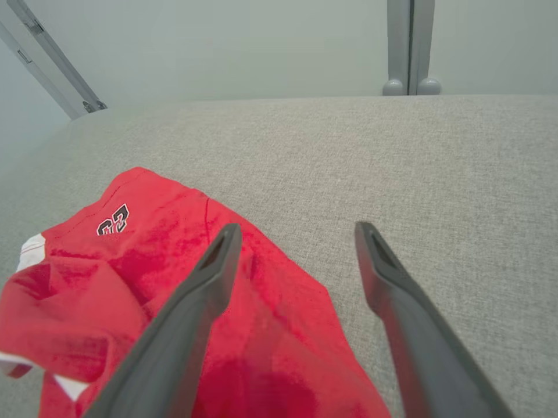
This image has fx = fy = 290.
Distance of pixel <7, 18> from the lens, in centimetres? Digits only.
73.9
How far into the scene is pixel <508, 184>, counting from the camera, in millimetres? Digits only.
187
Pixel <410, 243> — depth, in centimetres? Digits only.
17.8
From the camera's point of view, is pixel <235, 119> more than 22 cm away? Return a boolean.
true
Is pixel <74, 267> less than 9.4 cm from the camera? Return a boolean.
false
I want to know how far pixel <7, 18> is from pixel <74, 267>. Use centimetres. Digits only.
97.3
